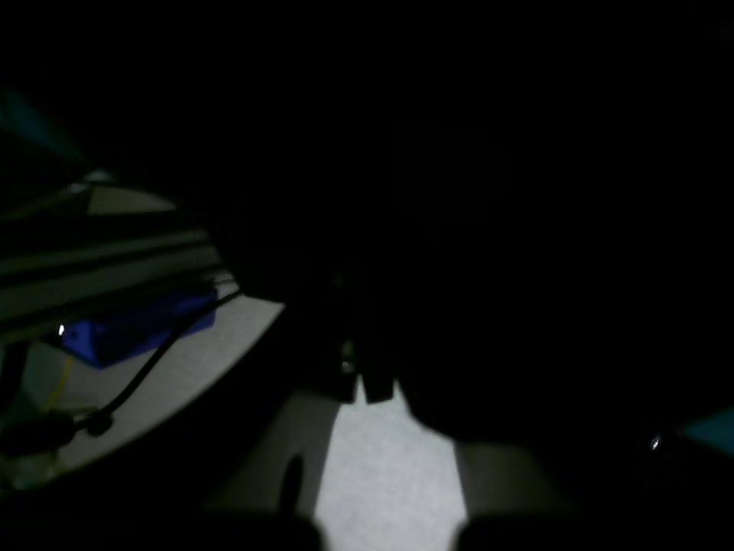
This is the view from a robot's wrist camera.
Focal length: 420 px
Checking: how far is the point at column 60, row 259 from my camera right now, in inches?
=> 11.0
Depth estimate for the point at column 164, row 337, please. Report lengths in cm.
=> 38.7
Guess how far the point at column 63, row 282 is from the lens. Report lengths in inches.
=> 11.4
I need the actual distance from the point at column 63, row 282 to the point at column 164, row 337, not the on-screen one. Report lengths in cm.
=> 11.1
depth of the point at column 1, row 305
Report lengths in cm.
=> 25.8
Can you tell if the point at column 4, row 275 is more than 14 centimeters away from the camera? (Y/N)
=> Y
